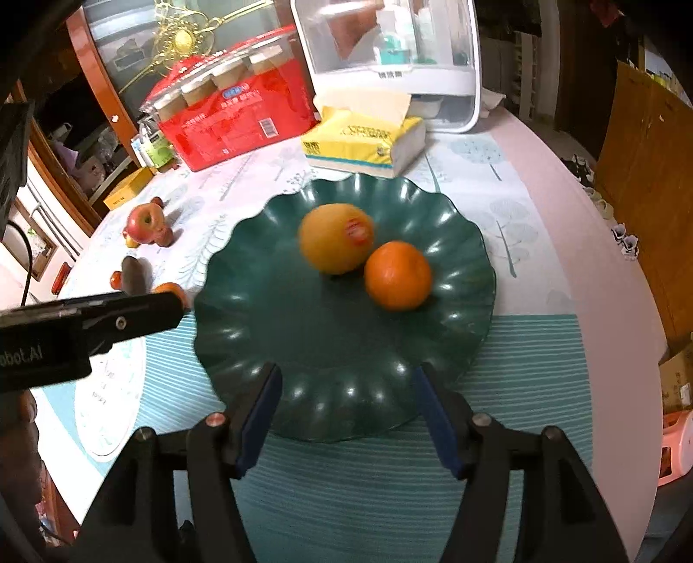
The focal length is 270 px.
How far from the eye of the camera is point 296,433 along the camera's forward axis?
136mm

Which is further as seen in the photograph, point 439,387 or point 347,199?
point 347,199

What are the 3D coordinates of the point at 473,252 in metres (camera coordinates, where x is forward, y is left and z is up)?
(0.181, -0.095, 0.034)

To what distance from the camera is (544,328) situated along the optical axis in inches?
6.28

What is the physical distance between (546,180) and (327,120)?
0.290 m

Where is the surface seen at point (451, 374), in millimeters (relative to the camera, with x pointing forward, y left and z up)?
(140, -60, -44)

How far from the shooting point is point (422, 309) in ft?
0.597

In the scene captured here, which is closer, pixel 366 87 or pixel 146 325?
pixel 146 325

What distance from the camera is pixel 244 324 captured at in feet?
0.676

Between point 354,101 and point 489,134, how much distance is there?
225 millimetres

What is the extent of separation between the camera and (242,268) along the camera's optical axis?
23.6cm

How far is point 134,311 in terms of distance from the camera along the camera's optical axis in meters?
0.087

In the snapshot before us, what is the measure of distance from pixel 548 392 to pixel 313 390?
0.538ft

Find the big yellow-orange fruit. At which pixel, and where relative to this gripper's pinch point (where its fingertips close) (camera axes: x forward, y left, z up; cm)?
[336, 238], offset (5.0, 0.9, 7.7)

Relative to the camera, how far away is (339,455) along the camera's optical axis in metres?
0.148

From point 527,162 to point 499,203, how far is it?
13.1cm

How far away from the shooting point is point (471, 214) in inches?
9.12

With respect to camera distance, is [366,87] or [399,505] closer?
[399,505]
